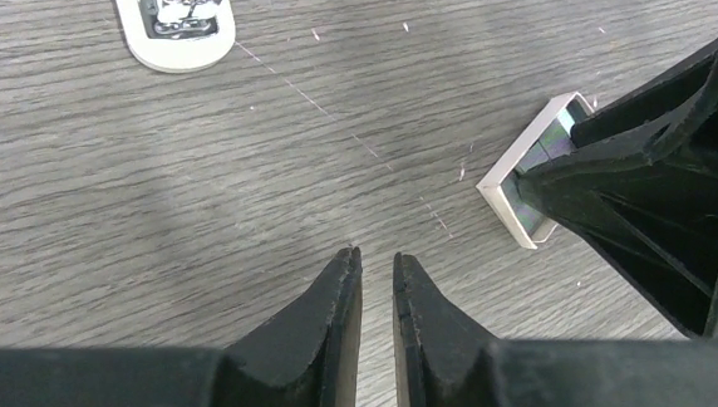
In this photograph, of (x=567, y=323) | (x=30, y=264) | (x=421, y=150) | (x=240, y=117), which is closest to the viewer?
(x=30, y=264)

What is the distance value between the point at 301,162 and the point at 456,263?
0.067 m

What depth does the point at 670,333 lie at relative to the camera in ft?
0.792

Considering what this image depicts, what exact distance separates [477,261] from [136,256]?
11.6cm

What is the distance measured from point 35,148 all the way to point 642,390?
15.3 centimetres

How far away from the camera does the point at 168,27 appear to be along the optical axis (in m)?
0.149

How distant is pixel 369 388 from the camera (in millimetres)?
179

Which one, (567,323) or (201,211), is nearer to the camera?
(201,211)

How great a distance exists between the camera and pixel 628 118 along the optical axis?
0.174 metres

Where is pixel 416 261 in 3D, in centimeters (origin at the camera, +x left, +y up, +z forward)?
(-1.5, -1.5, 13.9)

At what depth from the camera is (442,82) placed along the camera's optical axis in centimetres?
19.7

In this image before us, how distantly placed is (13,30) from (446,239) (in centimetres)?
14.3

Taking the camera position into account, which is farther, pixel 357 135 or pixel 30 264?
pixel 357 135

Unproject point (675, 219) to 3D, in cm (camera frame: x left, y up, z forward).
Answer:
(-8.8, -0.4, 14.6)

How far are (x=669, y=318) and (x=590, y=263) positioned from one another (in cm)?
6.9

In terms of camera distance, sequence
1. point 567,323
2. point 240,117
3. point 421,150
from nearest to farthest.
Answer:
point 240,117 → point 421,150 → point 567,323

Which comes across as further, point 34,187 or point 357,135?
point 357,135

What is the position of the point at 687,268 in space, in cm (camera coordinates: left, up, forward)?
(-8.9, -1.8, 14.3)

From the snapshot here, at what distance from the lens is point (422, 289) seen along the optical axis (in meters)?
0.115

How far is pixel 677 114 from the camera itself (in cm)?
12.5

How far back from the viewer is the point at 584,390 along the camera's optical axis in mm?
32

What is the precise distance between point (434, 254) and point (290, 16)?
93mm

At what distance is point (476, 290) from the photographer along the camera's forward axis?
0.199 meters
